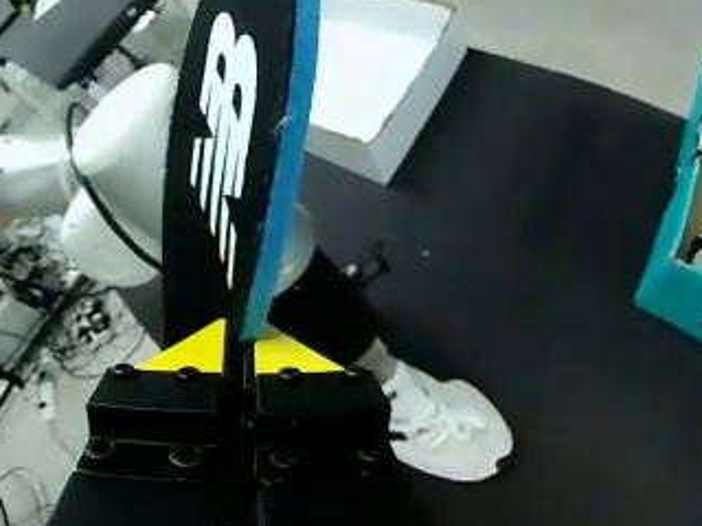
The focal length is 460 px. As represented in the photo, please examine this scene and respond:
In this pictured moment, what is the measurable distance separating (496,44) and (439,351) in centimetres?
152.4

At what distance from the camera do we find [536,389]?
52.0 cm

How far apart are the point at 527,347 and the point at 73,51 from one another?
5.267ft

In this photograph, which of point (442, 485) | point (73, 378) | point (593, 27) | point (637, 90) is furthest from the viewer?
point (73, 378)

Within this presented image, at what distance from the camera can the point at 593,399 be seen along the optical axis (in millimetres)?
490

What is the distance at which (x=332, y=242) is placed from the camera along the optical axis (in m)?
0.681

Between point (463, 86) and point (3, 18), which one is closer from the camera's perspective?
point (463, 86)

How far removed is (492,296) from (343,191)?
281 mm

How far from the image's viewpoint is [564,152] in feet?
2.004

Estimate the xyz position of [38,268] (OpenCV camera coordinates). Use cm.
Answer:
(-142.4, 9.0, 181.3)

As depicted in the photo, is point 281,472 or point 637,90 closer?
point 281,472

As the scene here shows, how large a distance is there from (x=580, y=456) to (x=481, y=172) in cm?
41.1

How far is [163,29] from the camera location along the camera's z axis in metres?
2.535

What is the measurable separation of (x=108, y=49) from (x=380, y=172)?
47.92 inches

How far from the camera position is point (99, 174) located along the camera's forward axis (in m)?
0.250

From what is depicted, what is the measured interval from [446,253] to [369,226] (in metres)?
0.121

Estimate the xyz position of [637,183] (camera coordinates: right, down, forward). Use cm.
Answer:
(40.8, -8.1, 55.7)

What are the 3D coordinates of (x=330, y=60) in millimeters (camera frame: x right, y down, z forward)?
(-31, -379, 817)

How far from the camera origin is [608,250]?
54.5 centimetres

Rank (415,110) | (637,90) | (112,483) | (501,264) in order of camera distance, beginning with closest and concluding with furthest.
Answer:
1. (112,483)
2. (501,264)
3. (415,110)
4. (637,90)

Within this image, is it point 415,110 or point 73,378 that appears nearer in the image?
point 415,110

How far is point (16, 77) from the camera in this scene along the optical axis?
2915 millimetres

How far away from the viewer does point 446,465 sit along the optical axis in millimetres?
479
